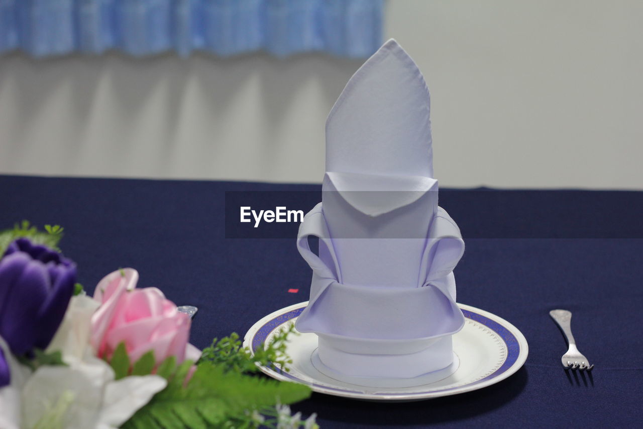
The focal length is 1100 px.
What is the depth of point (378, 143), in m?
0.94
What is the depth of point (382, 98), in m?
0.94
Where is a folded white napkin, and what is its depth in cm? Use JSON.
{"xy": [381, 233], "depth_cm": 94.2}
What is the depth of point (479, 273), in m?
1.28
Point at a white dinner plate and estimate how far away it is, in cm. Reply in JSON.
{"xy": [471, 350], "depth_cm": 101.2}
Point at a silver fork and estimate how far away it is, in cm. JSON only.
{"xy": [573, 351], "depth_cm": 99.8}
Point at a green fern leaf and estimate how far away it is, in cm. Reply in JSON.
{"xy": [211, 399], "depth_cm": 71.0}
